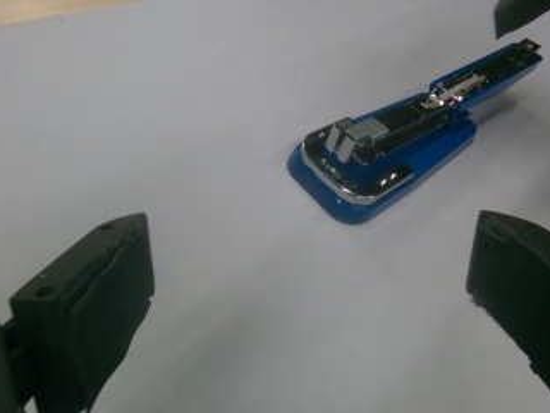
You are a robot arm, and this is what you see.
- For the point at column 73, row 214 and the point at column 95, row 343, whose distance to the camera is larger?
- The point at column 73, row 214.
- Give me the range from the camera to the point at column 394, row 370.
- 15.3cm.
- Is the point at column 146, row 30 at a shallower depth than the point at column 449, row 219? (yes/no)
- No.
- Which is closer to the camera if you compare the point at column 50, row 183 and the point at column 452, row 203?
- The point at column 50, row 183.
- need distance the point at column 452, row 203 to the point at column 50, row 183
- 21.7cm.
